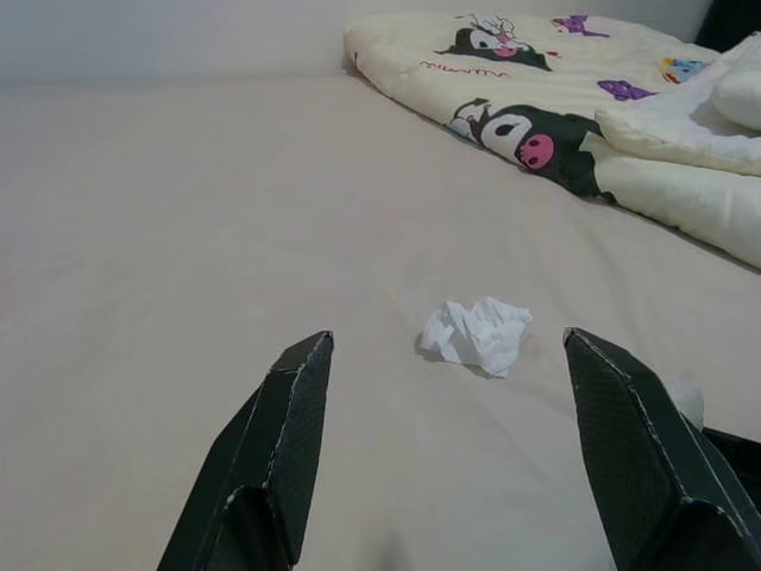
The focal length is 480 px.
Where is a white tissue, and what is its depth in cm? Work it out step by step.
Location: (479, 336)
Edges: (430, 316), (518, 345)
Size in pixels = √((518 - 430)² + (345 - 316)²) = 93 px
Actual size ≈ 5.7 cm
Distance from the camera = focal length · actual size / size in pixels = 480 · 5.7 / 93 = 29.4 cm
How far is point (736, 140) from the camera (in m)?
0.487
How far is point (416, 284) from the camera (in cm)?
35.7
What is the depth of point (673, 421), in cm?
7.5
